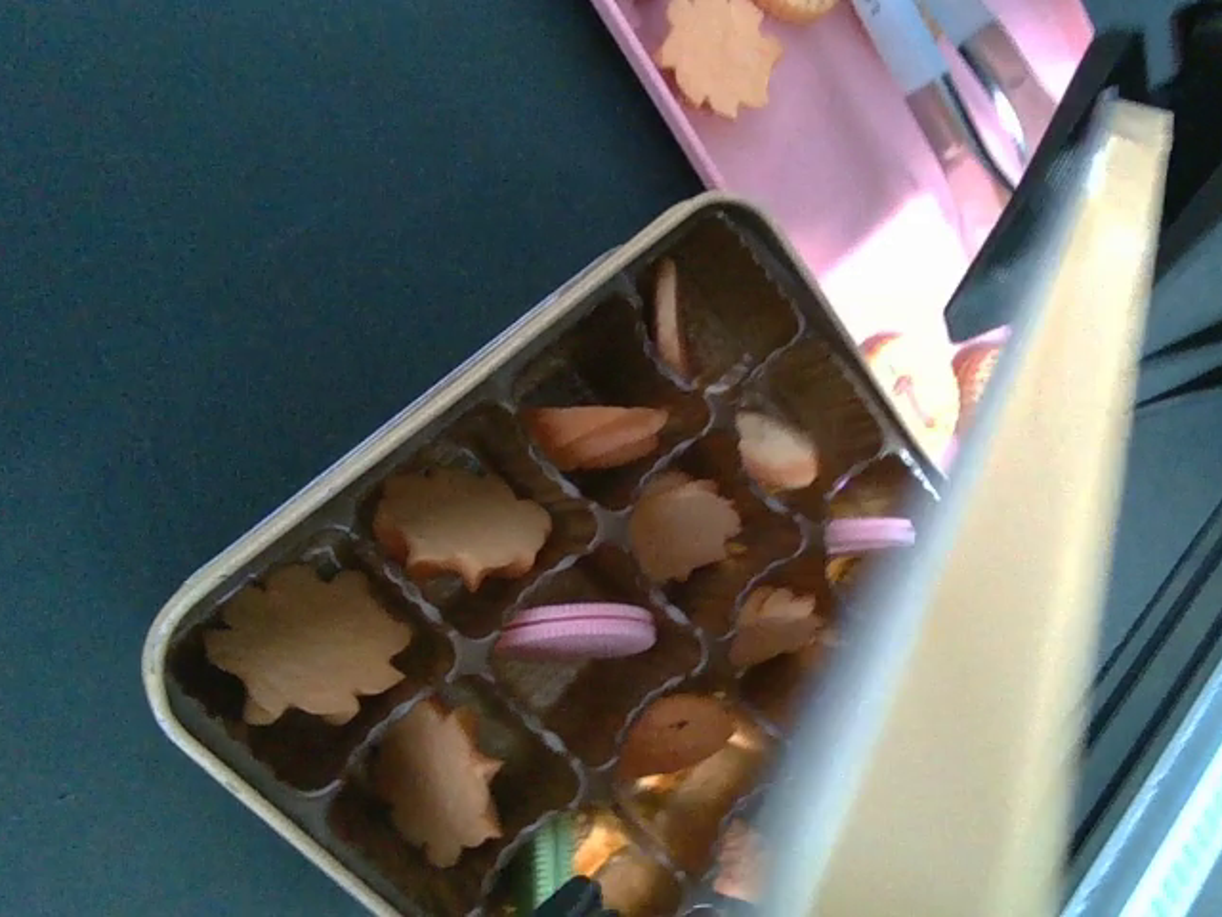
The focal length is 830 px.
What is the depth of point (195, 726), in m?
0.156
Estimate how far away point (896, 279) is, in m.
0.314
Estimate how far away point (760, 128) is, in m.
0.283
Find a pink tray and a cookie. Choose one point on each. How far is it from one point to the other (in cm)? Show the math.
Pink tray: pixel (821, 157), depth ≈ 29.8 cm
Cookie: pixel (310, 639), depth ≈ 17.8 cm
Offset in the image plane ≈ 19.2 cm
Depth offset = 29.8 − 17.8 = 12.0 cm
Total distance = √(offset in the image plane² + depth offset²) = √(19.2² + 12.0²) = 22.6 cm
